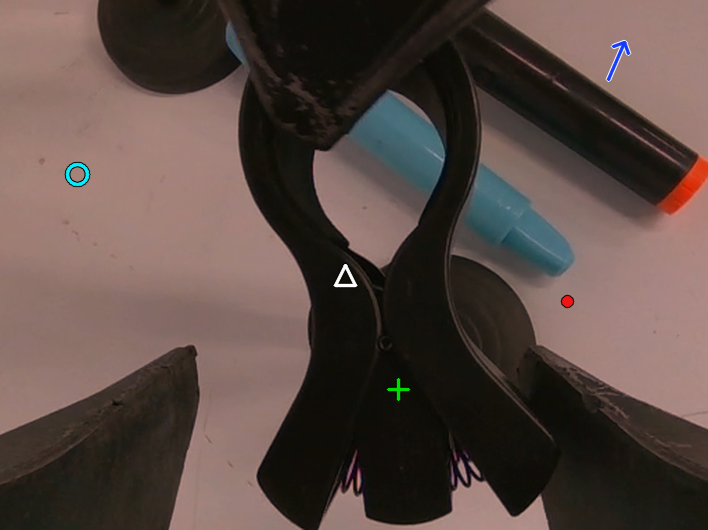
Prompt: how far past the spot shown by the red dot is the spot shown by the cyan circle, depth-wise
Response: 6.2 centimeters.

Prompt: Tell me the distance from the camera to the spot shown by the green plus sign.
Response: 10.3 centimeters.

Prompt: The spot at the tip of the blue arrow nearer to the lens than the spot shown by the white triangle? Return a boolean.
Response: False

